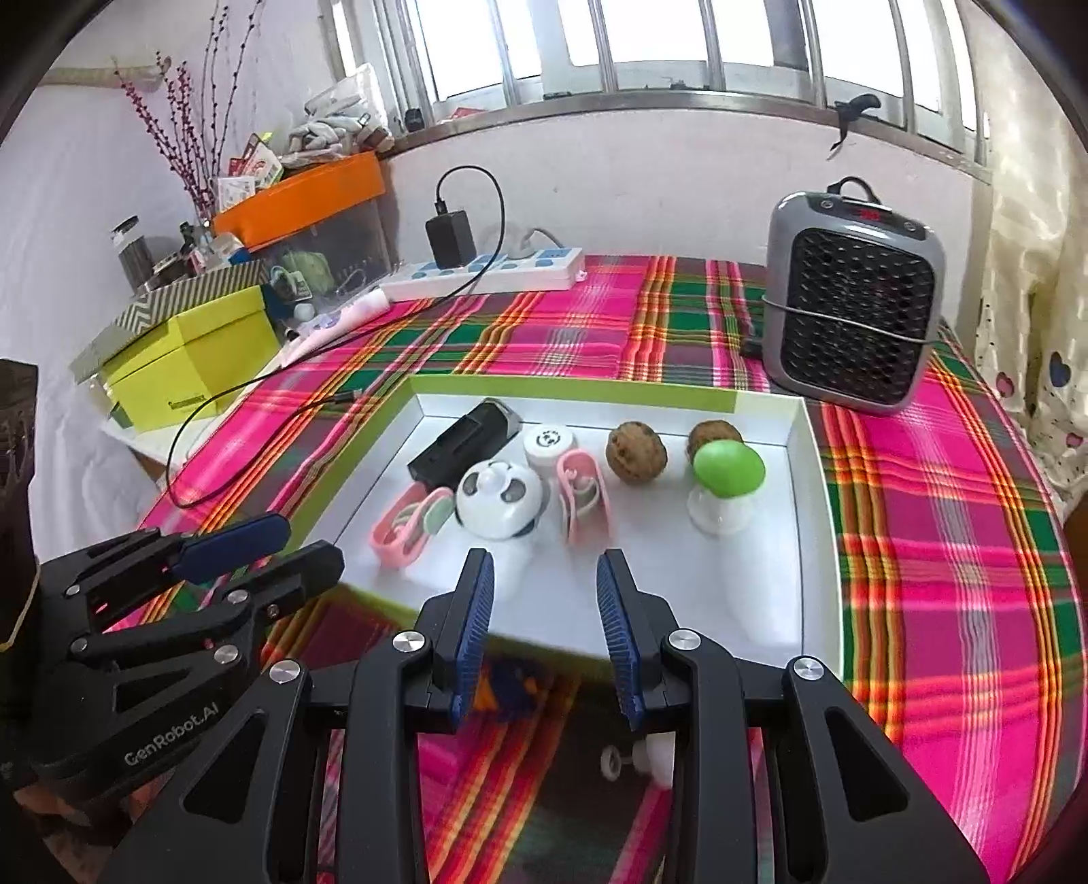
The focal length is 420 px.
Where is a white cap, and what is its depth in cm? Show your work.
Pixel: (545, 443)
Opposite edges: (525, 452), (576, 445)
Apparent size = sqrt((576 - 525)^2 + (452 - 445)^2) = 51 px
Actual size: about 2.7 cm
Distance = focal length * actual size / apparent size = 420 * 2.7 / 51 = 22.2 cm
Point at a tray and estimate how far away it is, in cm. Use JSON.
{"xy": [761, 590], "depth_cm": 15.6}
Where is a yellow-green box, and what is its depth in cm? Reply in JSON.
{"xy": [221, 342], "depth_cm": 36.7}
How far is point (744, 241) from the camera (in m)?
0.46
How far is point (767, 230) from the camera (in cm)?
43.5
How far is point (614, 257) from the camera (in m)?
0.48
